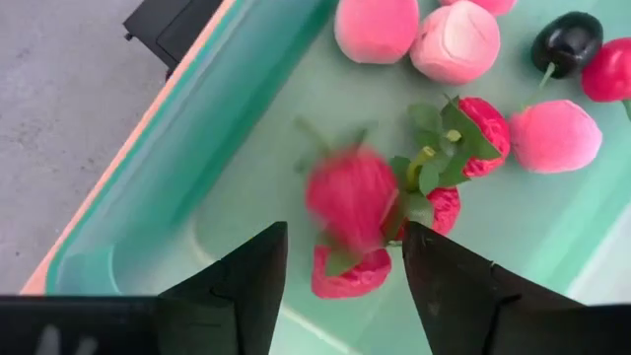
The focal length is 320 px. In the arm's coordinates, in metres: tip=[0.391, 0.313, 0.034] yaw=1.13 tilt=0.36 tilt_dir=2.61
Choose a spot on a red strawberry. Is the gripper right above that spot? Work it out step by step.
Red strawberry: pixel (351, 197)
Where the gripper would land: (347, 236)
Gap right in the picture: about 0.001 m
Gap up in the picture: about 0.014 m
Picture right, in the arm's axes = (cos(yaw), sin(yaw)) = (cos(1.13), sin(1.13)) = (0.427, 0.904)
Picture up, in the arm's axes = (-sin(yaw), cos(yaw)) = (-0.904, 0.427)
Move = gap right * picture right + gap up * picture up = 0.001 * (0.427, 0.904) + 0.014 * (-0.904, 0.427) = (-0.012, 0.007) m
Goal = tip + move = (0.391, 0.313) + (-0.012, 0.007) = (0.379, 0.320) m
Length of the move = sqrt((-0.012)^2 + 0.007^2) = 0.014 m
Lined up (within 0.02 m)? 0.014 < 0.02, so yes
